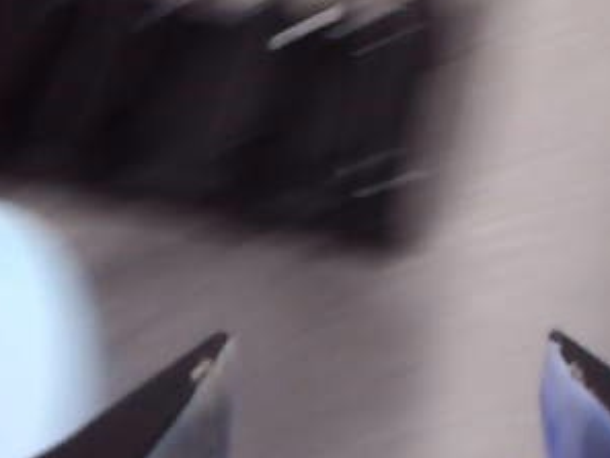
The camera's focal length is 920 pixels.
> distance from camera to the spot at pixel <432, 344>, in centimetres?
40.1 centimetres
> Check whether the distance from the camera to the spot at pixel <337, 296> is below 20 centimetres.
No
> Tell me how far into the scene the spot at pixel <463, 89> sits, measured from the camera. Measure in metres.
0.445 metres
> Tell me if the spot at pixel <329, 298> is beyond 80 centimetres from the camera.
No
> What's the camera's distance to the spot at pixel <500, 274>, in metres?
0.408 metres
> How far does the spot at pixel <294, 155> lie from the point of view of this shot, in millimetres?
433 millimetres
